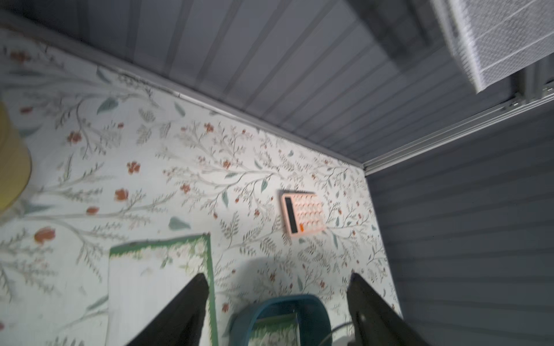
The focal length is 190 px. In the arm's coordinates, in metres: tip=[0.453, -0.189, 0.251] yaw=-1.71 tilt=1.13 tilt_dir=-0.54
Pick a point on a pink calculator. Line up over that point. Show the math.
Pink calculator: pixel (303, 206)
Spot straight below the gripper: (162, 286)
Error right in the picture: about 0.252 m
Error up in the picture: about 0.154 m
Picture right, in the arm's axes = (cos(yaw), sin(yaw)) = (cos(-1.71), sin(-1.71)) = (-0.139, -0.990)
Picture up, in the arm's axes = (-sin(yaw), cos(yaw)) = (0.990, -0.139)
Move = error right * picture right + error up * picture up = 0.252 * (-0.139, -0.990) + 0.154 * (0.990, -0.139) = (0.117, -0.271) m
Goal = tip + move = (0.453, -0.189) + (0.117, -0.271) = (0.570, -0.460) m
Length of the move = sqrt(0.117^2 + (-0.271)^2) = 0.295 m
Lined up before moving (within 0.02 m)? 0.295 >= 0.02, so no
